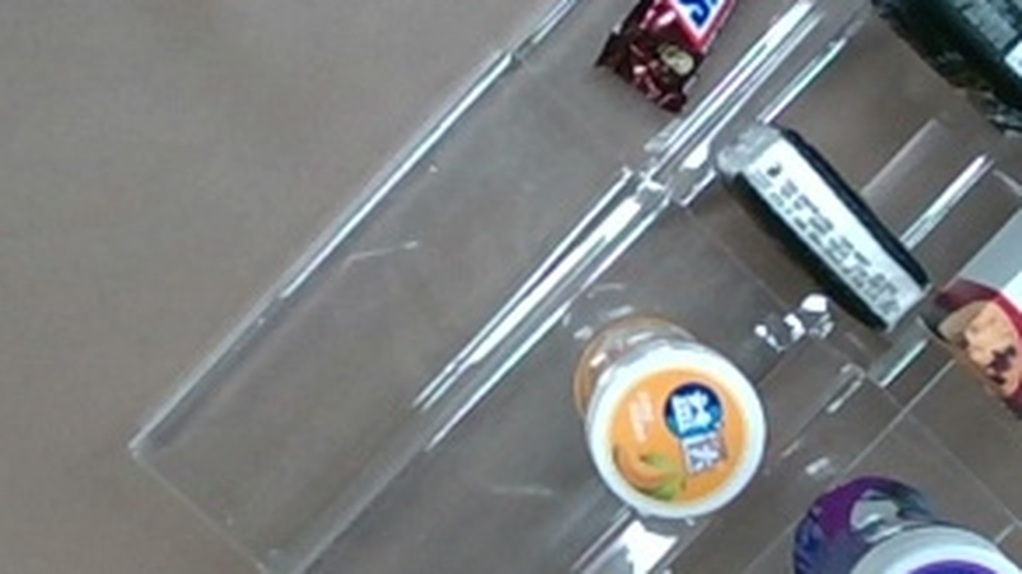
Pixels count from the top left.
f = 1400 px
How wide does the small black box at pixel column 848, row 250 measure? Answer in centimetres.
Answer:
2.7
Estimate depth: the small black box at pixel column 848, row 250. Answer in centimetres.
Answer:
43.0
